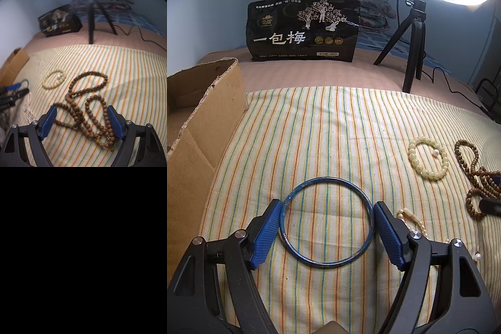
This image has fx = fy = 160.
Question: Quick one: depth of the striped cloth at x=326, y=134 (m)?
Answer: Roughly 0.153 m.

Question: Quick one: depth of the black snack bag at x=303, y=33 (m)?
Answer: Roughly 0.227 m.

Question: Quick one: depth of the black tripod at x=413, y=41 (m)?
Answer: Roughly 0.187 m.

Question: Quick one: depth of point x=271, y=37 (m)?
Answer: Roughly 0.220 m.

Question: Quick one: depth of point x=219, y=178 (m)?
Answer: Roughly 0.111 m.

